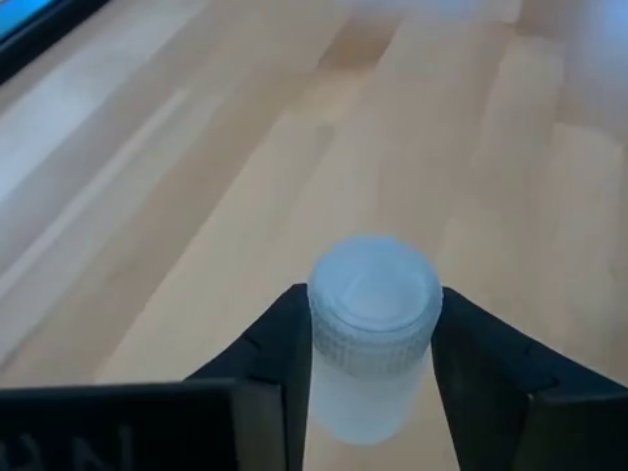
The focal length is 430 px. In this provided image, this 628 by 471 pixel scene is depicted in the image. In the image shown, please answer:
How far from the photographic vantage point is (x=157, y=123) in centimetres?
32.9

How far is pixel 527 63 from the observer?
333 millimetres

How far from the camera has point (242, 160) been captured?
300 millimetres

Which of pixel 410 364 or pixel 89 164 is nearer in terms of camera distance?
pixel 410 364

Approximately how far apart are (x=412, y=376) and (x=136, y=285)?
19.2 cm

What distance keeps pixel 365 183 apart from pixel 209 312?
4.96 inches

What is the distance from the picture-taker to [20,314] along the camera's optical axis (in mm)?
248

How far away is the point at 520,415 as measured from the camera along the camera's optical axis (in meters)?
0.06

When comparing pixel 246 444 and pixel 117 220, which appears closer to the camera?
pixel 246 444

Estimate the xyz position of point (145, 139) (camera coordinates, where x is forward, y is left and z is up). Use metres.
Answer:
(0.321, 0.124, 0.071)

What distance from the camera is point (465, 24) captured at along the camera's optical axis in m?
0.37

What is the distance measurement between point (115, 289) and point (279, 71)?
215mm

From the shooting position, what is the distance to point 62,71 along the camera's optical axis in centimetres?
37.9

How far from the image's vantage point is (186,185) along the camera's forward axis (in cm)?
29.2

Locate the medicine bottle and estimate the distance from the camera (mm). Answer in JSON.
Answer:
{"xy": [372, 326], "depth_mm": 93}

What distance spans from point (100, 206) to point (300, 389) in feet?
0.85

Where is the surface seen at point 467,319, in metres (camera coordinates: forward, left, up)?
(0.084, -0.031, -0.017)

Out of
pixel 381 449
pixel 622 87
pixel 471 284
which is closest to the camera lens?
pixel 381 449
